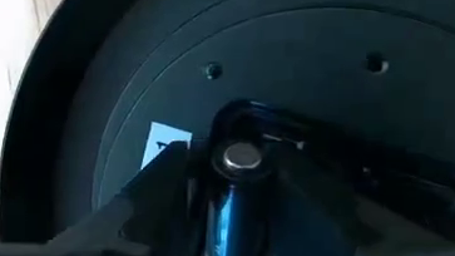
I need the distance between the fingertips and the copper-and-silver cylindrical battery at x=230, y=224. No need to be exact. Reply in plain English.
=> roughly 2 centimeters
